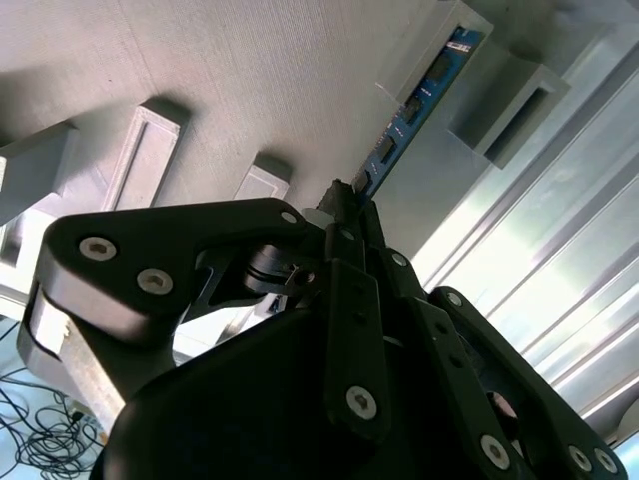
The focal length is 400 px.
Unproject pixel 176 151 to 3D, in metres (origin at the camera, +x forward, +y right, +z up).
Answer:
(0.166, -0.060, 0.036)

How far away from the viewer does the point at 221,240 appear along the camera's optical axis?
0.10 metres

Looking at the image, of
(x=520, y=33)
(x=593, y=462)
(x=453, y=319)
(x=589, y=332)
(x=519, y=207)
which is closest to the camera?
(x=593, y=462)

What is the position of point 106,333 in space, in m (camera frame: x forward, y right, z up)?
(0.072, -0.039, -0.018)

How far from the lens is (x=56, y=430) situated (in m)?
1.42

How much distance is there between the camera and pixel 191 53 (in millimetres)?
147

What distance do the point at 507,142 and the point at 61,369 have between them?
0.15m

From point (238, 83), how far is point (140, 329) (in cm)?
11.2

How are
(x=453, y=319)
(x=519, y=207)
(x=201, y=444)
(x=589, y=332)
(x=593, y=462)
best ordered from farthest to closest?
(x=589, y=332) → (x=519, y=207) → (x=453, y=319) → (x=593, y=462) → (x=201, y=444)

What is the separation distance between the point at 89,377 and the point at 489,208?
17.5 cm

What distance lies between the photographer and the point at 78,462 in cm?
151.8

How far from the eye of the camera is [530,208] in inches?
7.43

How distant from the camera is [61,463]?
1.52 m

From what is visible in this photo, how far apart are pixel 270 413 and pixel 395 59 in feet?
0.43

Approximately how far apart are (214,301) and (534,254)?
6.64 inches

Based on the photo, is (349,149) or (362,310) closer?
(362,310)

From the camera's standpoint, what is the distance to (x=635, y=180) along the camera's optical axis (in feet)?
0.60

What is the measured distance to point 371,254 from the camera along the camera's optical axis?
12.8 centimetres

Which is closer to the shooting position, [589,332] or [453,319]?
[453,319]

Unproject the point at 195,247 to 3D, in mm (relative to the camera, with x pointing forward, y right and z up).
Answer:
(88, -27, -2)

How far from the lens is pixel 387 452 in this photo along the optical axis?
0.07m

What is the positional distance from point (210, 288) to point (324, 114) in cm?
8.9
